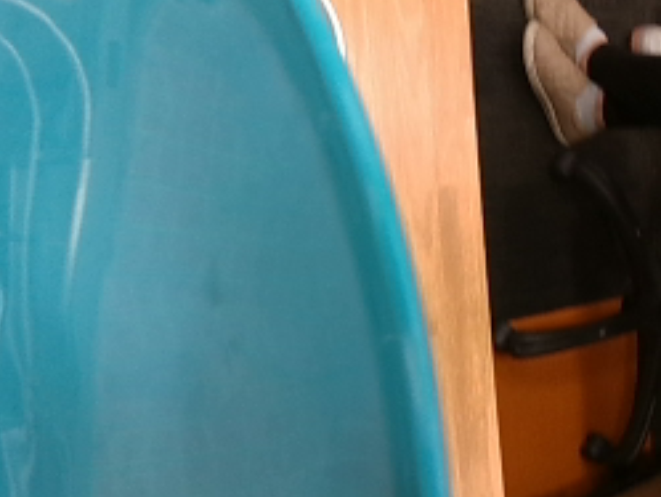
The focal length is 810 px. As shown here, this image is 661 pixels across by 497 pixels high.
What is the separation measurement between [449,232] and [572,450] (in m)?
1.194

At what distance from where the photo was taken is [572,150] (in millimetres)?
1524

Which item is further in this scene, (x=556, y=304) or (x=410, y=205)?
(x=556, y=304)

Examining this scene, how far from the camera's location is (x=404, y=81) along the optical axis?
1.689 ft

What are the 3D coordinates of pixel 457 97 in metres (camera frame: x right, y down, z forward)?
(0.085, -0.100, 0.535)

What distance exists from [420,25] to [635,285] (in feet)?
3.765

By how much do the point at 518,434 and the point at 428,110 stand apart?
3.726 feet

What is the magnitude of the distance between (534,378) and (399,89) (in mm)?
1133

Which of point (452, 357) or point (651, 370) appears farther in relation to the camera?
point (651, 370)

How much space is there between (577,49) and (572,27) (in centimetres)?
3.9

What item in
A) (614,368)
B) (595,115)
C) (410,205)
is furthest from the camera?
(614,368)

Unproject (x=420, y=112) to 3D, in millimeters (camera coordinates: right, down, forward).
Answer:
(58, -87, 522)

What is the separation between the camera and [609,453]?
5.197 feet

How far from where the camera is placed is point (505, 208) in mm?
1505

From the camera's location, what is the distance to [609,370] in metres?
1.615

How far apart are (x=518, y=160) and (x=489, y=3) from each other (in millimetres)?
289

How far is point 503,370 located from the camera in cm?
149.9

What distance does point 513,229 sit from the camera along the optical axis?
151.7 cm

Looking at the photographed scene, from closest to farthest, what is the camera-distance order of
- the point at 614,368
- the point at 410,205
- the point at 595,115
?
the point at 410,205 < the point at 595,115 < the point at 614,368

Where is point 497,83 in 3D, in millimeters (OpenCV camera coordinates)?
(307, -303, 1481)

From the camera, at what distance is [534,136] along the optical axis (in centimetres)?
153.0

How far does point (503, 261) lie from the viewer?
1508mm

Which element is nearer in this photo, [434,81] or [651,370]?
[434,81]
